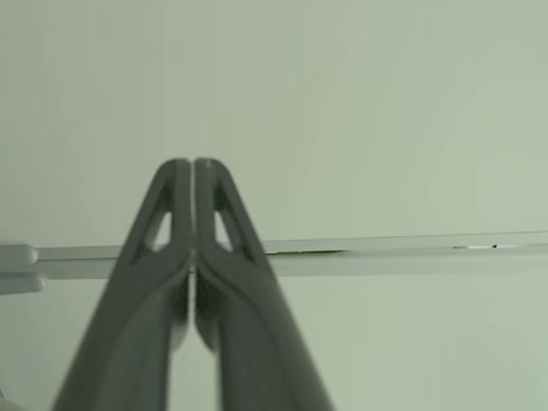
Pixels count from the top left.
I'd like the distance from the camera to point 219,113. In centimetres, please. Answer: about 74.3 cm
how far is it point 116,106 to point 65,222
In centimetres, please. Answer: about 22.0 cm
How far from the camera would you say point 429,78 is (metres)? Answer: about 0.739 m
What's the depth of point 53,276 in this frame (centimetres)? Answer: about 89.2 cm
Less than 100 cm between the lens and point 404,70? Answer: yep
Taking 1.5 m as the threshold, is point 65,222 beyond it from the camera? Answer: nope
